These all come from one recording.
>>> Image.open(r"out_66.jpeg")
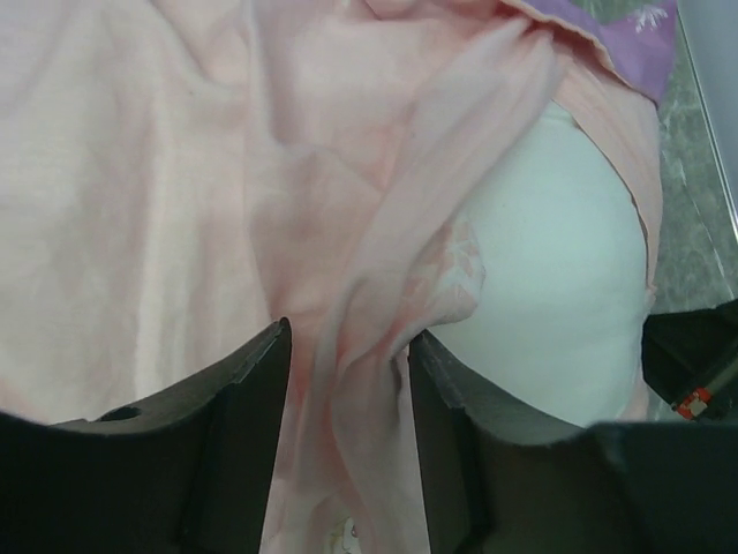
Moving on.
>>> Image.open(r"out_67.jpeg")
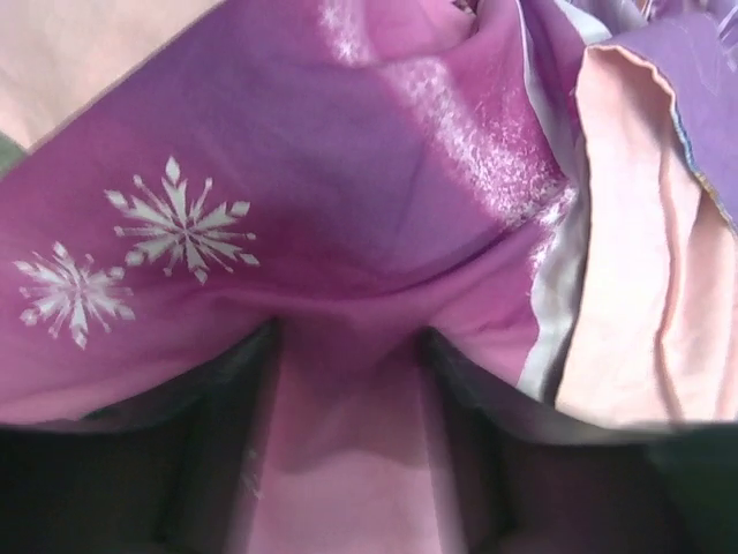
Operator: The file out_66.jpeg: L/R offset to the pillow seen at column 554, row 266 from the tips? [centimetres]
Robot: right by 9 centimeters
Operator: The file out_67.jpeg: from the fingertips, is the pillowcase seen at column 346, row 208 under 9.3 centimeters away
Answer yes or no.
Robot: yes
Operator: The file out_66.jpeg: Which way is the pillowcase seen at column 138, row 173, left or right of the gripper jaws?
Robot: left
